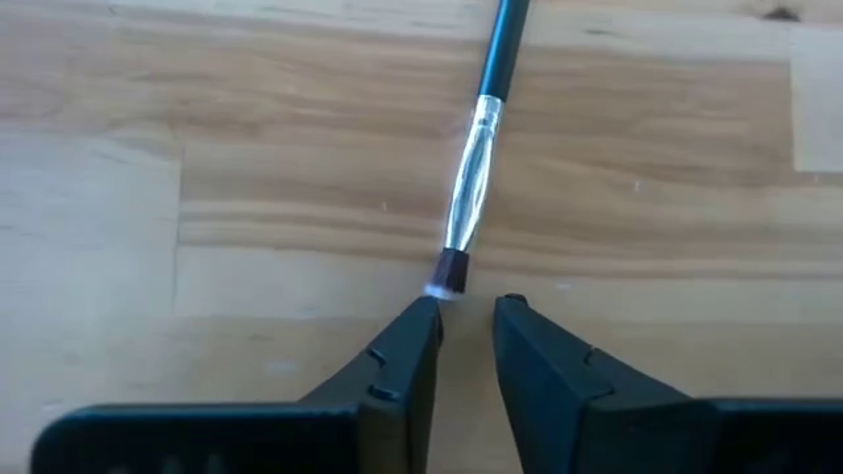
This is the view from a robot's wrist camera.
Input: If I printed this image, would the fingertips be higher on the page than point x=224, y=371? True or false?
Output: True.
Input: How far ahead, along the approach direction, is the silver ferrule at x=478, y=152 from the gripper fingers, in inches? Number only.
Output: 0.7
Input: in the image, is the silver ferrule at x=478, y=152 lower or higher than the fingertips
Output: Higher.
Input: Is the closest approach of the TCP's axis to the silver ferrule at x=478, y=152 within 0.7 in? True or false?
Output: False.
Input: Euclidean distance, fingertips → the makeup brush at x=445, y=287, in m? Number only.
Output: 0.009
